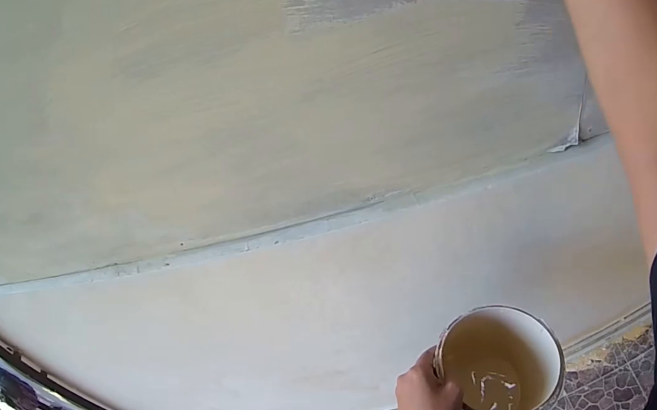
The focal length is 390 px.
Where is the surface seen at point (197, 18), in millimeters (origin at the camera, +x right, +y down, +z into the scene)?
(-145, -184, 354)

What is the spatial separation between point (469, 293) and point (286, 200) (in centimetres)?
39.3

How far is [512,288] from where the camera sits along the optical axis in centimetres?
75.7

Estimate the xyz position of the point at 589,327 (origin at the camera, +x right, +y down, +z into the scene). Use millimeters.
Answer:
(1108, 606, 1384)

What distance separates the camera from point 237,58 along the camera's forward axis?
0.397 metres

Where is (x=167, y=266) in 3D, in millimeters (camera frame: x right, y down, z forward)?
(-277, 113, 621)

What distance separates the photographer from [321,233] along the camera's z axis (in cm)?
58.0

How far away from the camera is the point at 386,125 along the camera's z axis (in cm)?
48.3

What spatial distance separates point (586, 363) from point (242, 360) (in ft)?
4.272

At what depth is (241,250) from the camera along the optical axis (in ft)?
1.965

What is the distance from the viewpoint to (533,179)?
0.554 metres

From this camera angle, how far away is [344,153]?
0.511 metres

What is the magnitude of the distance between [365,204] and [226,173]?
0.208m

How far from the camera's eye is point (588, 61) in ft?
0.739

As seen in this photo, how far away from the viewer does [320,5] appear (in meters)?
0.361

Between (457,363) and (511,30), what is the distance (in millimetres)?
539
